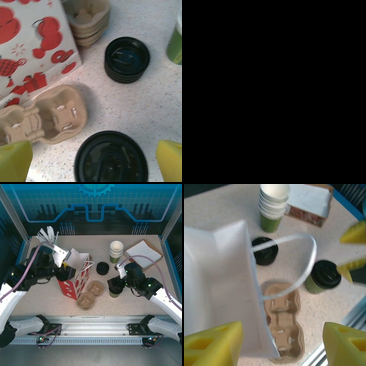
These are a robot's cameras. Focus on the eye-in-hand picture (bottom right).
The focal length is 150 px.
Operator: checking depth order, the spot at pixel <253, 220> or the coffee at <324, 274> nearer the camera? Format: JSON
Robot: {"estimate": "coffee at <324, 274>"}
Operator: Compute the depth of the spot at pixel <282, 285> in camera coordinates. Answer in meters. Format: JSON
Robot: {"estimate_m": 0.450}
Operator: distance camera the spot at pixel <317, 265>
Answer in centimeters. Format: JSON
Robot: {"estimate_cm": 40.1}
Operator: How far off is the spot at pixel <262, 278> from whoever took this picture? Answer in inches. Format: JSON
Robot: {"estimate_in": 19.3}
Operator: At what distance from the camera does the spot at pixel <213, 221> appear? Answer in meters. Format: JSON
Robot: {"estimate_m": 0.550}
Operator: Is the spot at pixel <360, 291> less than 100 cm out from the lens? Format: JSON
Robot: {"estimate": true}
